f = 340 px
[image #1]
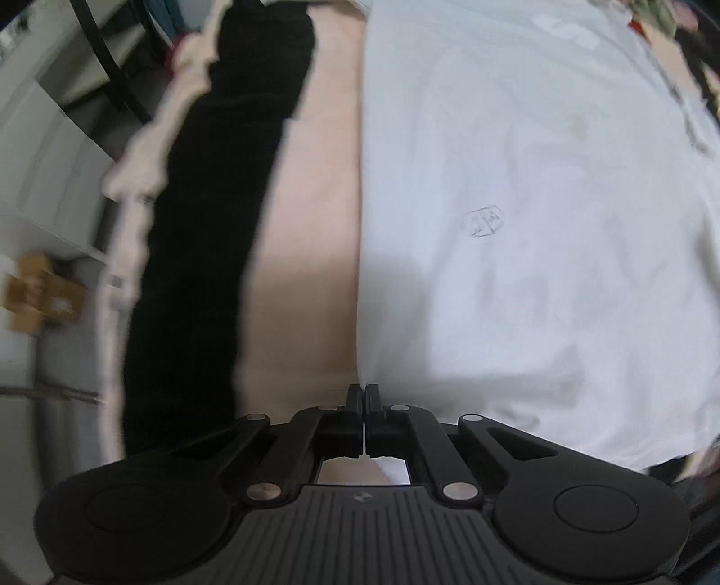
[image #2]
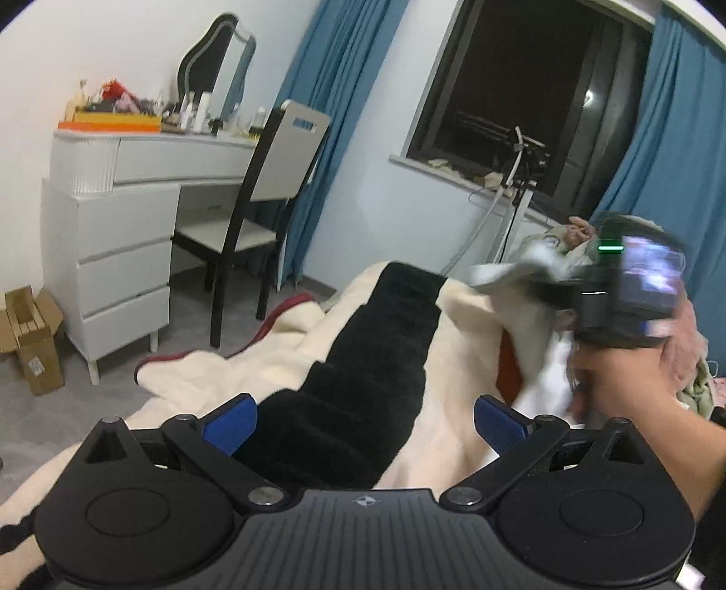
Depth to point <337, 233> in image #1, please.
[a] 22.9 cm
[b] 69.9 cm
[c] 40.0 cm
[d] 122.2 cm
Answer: [a] 22.9 cm
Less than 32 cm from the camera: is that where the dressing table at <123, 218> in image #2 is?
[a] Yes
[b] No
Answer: [b] No
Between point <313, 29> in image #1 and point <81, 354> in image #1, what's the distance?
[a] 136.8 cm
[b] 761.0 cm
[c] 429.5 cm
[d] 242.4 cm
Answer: [a] 136.8 cm
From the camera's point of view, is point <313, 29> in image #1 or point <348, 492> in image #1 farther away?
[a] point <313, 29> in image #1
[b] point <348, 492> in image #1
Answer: [a] point <313, 29> in image #1
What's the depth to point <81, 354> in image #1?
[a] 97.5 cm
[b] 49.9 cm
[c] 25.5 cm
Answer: [a] 97.5 cm
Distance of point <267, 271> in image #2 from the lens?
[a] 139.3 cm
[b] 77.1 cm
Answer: [a] 139.3 cm
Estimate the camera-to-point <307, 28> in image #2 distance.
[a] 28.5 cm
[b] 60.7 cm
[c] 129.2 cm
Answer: [c] 129.2 cm
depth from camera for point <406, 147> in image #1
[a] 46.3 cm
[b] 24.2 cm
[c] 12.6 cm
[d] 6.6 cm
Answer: [b] 24.2 cm
